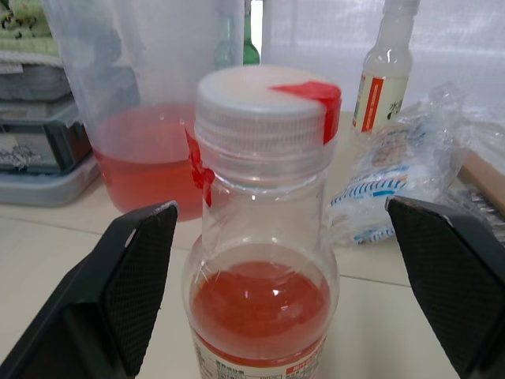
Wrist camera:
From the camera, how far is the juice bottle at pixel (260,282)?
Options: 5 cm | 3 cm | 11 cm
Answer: 11 cm
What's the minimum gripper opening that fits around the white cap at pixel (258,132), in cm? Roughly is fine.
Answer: 3 cm
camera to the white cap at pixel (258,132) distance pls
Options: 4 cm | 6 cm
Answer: 6 cm
